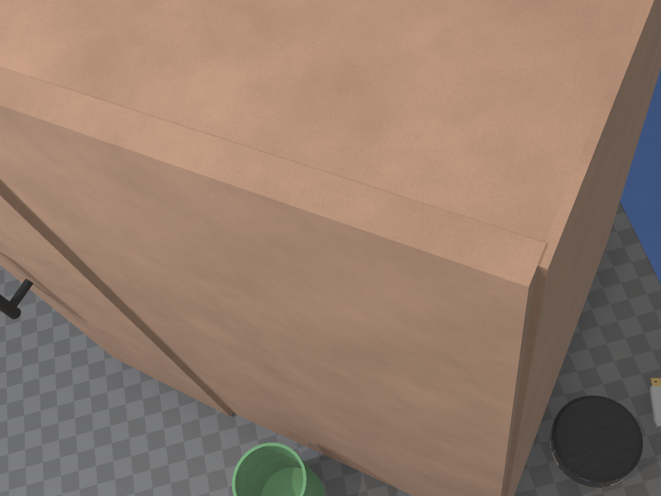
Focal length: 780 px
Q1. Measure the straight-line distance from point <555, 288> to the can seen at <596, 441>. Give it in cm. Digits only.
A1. 49.3

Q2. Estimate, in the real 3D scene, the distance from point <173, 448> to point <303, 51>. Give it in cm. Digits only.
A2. 64.4

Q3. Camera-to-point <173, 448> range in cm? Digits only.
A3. 86.2

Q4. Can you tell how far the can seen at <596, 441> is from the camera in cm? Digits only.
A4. 75.7

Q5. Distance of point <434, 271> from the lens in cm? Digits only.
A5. 27.7

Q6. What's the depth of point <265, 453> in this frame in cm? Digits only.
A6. 76.2

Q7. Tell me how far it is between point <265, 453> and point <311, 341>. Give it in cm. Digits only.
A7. 36.0

